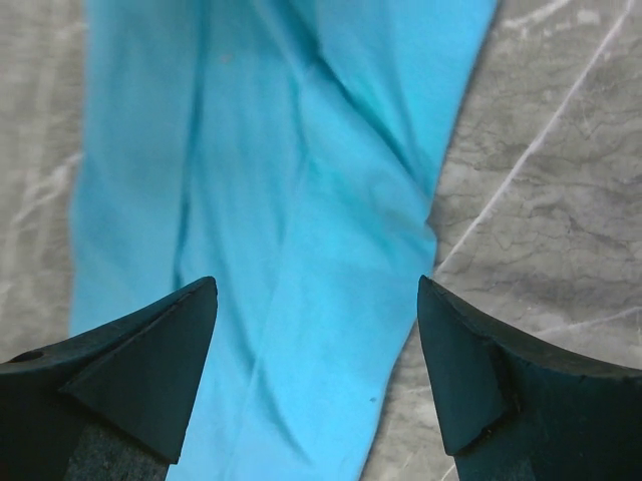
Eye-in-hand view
Question: What depth does the camera see point 215,224 at?
Answer: It's 24.8 centimetres away.

Question: I need the depth offset of point 35,55 relative to point 189,309, please.
Answer: It's 15.3 centimetres deeper.

Question: Which object has the greater depth, point 140,322 or point 358,457?
Answer: That's point 358,457.

Question: how far away is point 215,224 from point 189,309
Answer: Around 13.5 centimetres, point to point.

Question: Point 140,322 to point 280,23, how far?
Answer: Roughly 17.6 centimetres in a straight line.

Question: Please report the distance between the lens and point 280,23.
Answer: I'd say 20.8 centimetres.

Question: Between point 358,457 and point 299,262, how far is it?
Answer: The distance is about 13.3 centimetres.

